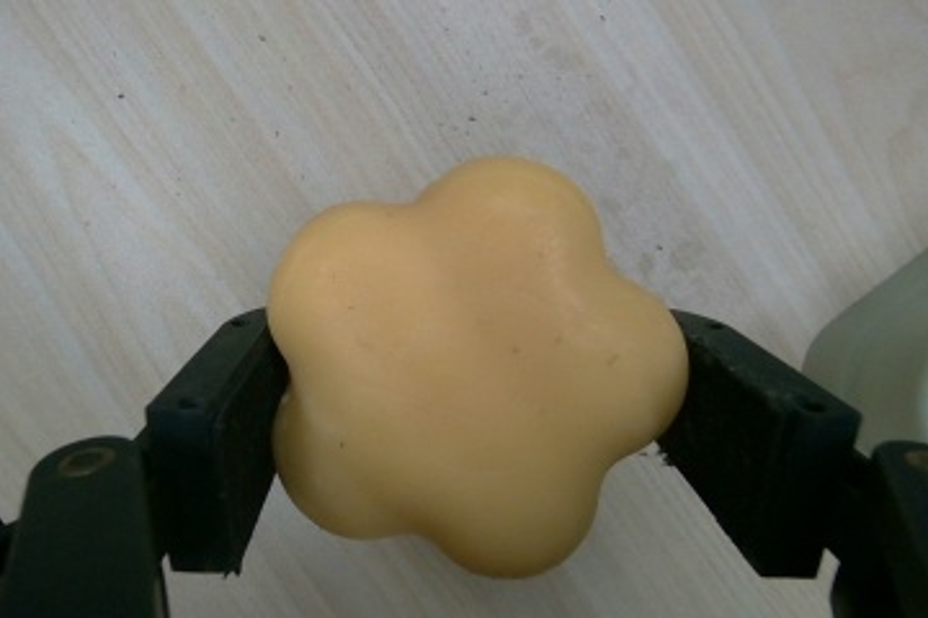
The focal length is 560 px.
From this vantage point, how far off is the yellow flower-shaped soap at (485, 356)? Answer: Roughly 7.4 centimeters.
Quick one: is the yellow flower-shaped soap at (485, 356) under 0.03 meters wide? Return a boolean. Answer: False
